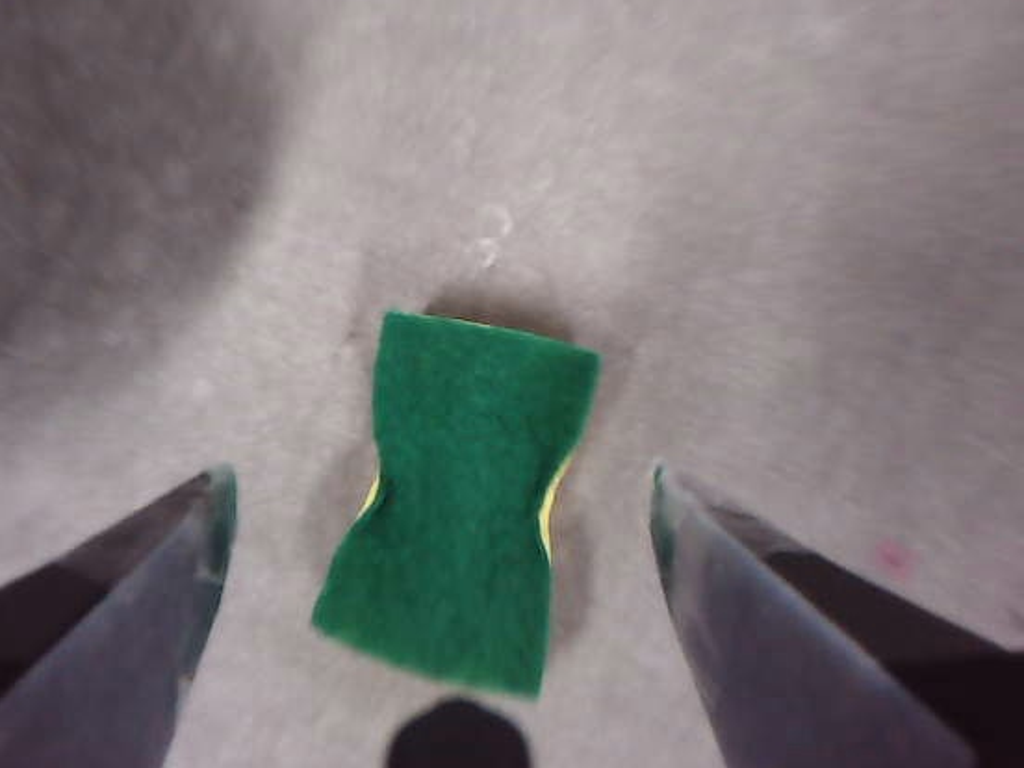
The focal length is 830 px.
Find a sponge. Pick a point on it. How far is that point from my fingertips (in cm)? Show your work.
Where the fingertips would meet: at (444, 485), depth ≈ 13.4 cm
Sponge: at (436, 587), depth ≈ 23.8 cm
Ahead = object depth - fingertip depth = 23.8 - 13.4 = 10.4 cm
Right of the fingertips ≈ -0.2 cm
Down from the fingertips ≈ 4.9 cm
Distance = sqrt(ahead^2 + right^2 + down^2) = sqrt(10.4^2 + (-0.2)^2 + 4.9^2) = 11.5 cm
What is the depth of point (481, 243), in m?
0.291
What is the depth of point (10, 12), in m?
0.330
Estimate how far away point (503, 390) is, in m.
0.245
